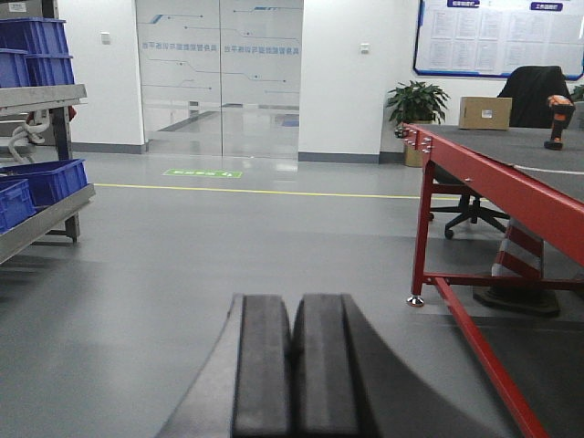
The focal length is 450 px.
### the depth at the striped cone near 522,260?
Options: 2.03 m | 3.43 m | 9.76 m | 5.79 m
2.03 m

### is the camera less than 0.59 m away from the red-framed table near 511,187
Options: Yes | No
No

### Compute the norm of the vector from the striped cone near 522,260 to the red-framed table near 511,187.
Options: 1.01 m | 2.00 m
1.01 m

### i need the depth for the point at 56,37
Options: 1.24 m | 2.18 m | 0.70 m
2.18 m

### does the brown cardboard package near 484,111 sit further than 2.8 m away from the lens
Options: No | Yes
No

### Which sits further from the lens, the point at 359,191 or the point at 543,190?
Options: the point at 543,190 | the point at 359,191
the point at 359,191

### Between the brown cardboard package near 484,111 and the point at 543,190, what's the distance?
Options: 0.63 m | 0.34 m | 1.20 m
1.20 m

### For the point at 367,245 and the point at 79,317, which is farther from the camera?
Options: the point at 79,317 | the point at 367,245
the point at 367,245

